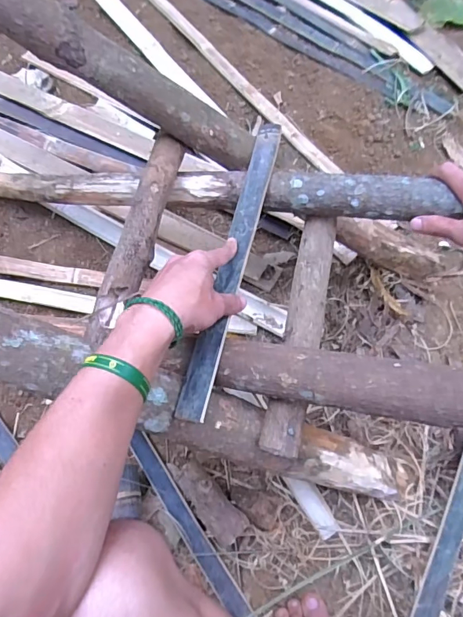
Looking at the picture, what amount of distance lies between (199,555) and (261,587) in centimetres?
9.3

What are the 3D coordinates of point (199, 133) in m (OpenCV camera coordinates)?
(-0.042, -0.227, 0.588)

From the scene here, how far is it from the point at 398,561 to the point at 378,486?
11.4cm

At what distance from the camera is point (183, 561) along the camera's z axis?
24.81 inches

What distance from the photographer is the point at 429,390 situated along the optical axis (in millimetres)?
385

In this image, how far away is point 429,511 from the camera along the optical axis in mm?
617

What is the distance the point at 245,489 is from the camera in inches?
25.51

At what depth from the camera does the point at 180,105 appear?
573 millimetres

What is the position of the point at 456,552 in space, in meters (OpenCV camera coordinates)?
(0.288, 0.313, 0.580)

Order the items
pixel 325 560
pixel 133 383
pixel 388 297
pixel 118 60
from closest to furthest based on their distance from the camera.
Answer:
pixel 133 383
pixel 118 60
pixel 325 560
pixel 388 297

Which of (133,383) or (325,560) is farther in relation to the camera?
(325,560)

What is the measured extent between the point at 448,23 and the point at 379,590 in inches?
43.54

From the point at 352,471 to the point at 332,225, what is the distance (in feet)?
1.033

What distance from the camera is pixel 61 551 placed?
26.6 cm

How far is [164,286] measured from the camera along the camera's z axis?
1.324ft

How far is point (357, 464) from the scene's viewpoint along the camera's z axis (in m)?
0.568

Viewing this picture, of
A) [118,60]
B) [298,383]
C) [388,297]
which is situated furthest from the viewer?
[388,297]

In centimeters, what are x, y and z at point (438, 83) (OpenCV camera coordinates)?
(42.1, -45.6, 91.8)

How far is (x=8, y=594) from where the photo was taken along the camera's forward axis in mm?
242

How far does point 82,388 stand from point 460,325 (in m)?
0.629

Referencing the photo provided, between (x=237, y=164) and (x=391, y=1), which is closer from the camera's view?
(x=237, y=164)

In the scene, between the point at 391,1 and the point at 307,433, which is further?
the point at 391,1

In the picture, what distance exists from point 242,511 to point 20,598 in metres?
0.417
